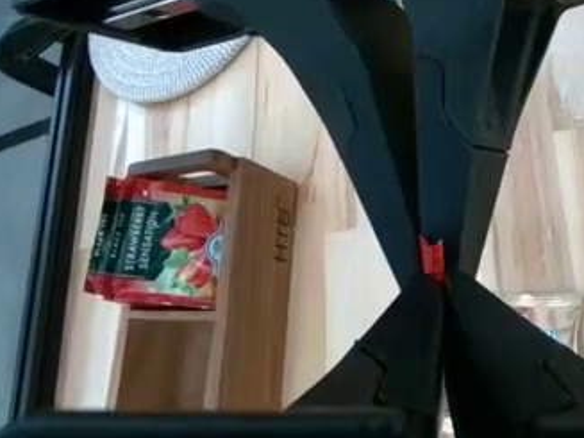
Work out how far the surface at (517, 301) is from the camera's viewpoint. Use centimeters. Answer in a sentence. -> The surface at (517, 301) lies at roughly 25.0 centimetres from the camera.
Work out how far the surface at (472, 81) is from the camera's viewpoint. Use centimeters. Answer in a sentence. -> The surface at (472, 81) lies at roughly 9.8 centimetres from the camera.
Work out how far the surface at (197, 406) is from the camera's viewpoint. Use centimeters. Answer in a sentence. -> The surface at (197, 406) lies at roughly 35.7 centimetres from the camera.
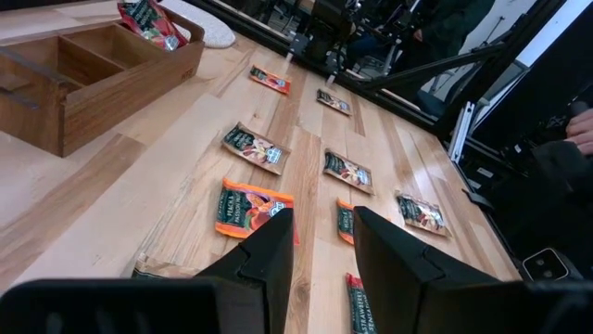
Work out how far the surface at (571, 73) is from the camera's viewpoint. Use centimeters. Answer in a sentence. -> The surface at (571, 73) lies at roughly 217.6 centimetres from the camera.
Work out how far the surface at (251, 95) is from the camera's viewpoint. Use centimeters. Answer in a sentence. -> The surface at (251, 95) lies at roughly 46.4 centimetres from the camera.
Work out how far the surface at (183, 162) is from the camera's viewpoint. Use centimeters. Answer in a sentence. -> The surface at (183, 162) lies at roughly 28.6 centimetres from the camera.
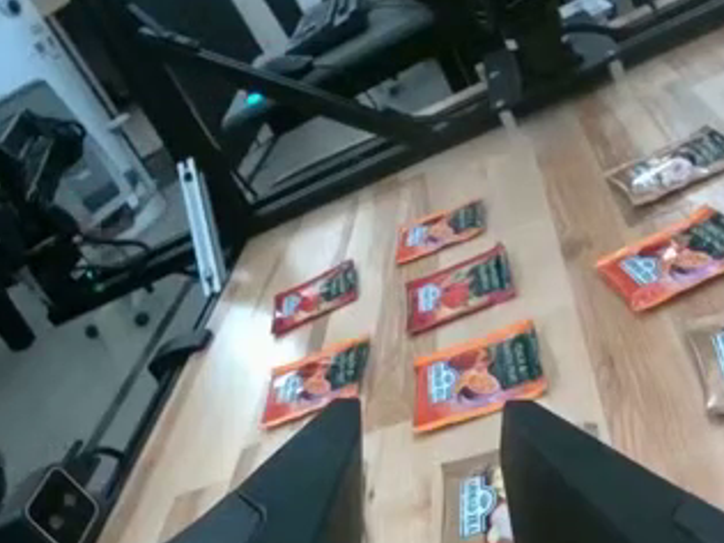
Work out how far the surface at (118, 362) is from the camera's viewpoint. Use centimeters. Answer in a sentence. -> The surface at (118, 362) lies at roughly 293.9 centimetres from the camera.
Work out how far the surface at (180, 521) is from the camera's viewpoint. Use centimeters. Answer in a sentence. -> The surface at (180, 521) lies at roughly 43.5 centimetres from the camera.
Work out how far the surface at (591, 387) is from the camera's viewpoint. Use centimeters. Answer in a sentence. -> The surface at (591, 387) lies at roughly 36.3 centimetres from the camera.
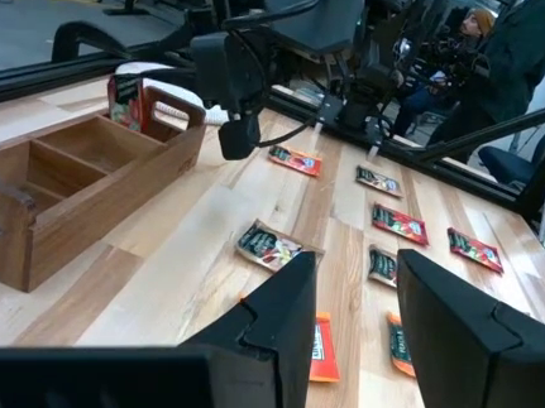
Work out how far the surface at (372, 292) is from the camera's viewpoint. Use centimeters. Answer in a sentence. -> The surface at (372, 292) lies at roughly 37.6 centimetres from the camera.
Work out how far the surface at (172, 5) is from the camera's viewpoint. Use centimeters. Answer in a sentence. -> The surface at (172, 5) lies at roughly 397.3 centimetres from the camera.
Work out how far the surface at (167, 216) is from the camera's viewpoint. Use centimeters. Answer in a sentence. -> The surface at (167, 216) lies at roughly 37.8 centimetres from the camera.
